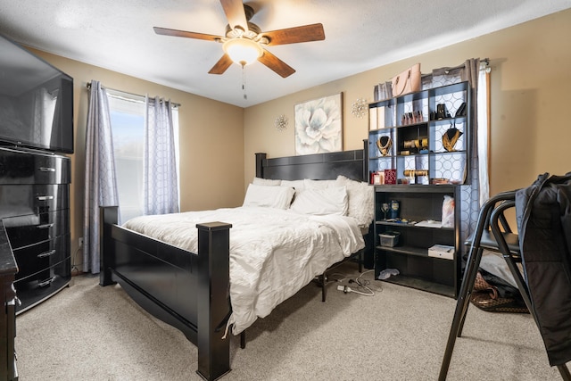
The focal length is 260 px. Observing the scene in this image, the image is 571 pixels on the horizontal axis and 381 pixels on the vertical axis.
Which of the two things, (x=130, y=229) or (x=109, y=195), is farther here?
(x=109, y=195)

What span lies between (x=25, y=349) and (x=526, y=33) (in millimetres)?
4600

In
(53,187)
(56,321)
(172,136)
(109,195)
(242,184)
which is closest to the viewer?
(56,321)

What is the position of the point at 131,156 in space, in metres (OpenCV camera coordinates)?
(-2.06, -0.45, 3.52)

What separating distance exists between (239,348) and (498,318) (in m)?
1.93

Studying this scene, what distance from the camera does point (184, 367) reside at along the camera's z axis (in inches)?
59.4

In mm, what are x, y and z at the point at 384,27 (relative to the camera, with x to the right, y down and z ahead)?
(929, -1524, 2459)

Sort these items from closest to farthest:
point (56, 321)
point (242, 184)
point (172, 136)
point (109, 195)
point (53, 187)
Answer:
point (56, 321)
point (53, 187)
point (109, 195)
point (172, 136)
point (242, 184)

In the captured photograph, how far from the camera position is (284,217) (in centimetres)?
272

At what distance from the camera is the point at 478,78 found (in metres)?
2.53

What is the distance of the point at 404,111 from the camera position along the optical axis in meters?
2.91

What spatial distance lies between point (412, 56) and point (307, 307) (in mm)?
2913

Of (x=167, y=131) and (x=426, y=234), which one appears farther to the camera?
(x=167, y=131)

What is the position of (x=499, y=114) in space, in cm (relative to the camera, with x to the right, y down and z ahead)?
(203, -72, 250)

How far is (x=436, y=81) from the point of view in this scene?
275 centimetres

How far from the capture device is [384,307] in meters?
2.20

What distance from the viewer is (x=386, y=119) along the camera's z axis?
3010 mm

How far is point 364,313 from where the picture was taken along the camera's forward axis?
2.10m

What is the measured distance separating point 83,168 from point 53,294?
1.41 m

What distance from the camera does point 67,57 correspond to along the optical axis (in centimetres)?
297

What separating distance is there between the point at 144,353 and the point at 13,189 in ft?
5.53

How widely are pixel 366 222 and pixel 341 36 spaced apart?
1.94m

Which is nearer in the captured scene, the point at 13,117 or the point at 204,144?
the point at 13,117
